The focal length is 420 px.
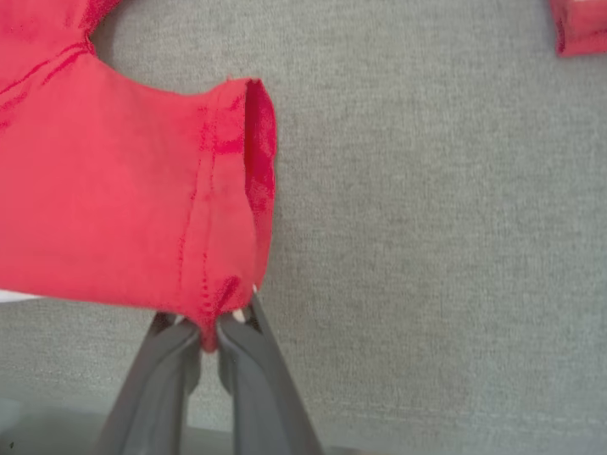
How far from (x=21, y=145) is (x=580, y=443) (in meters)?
0.295

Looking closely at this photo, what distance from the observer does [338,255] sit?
0.653 ft

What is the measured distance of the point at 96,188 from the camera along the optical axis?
0.175 m

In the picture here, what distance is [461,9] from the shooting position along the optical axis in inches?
8.57

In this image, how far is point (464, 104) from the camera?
20.8 cm

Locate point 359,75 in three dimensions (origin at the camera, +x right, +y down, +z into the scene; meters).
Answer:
(0.026, -0.072, 0.213)

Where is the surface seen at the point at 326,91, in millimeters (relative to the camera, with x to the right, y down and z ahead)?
(10, -66, 213)

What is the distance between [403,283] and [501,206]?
52 mm

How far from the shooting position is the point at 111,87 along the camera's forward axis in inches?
7.74

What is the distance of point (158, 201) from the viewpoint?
16.7 centimetres

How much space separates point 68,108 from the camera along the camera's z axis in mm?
197

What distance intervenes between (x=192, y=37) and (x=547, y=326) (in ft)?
0.716

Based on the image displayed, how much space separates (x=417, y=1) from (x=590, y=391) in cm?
19.1

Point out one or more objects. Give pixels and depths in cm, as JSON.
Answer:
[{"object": "shorts", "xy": [19, 169], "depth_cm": 19.1}]

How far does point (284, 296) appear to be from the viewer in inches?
7.82
